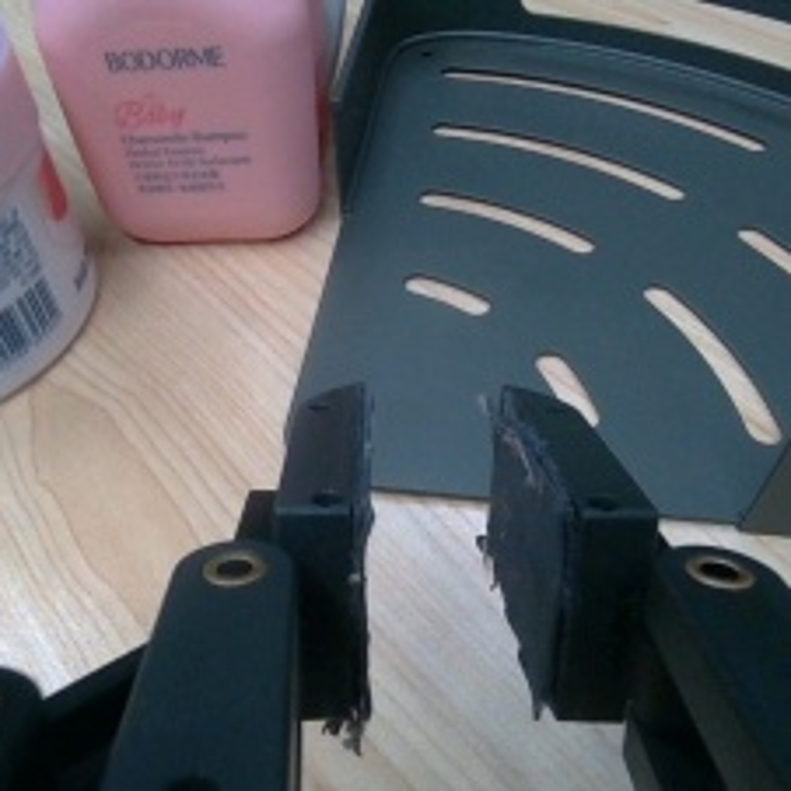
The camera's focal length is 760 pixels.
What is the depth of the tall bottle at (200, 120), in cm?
19.9
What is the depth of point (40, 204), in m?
0.184
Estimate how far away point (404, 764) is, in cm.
13.5
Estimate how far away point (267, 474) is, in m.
0.178
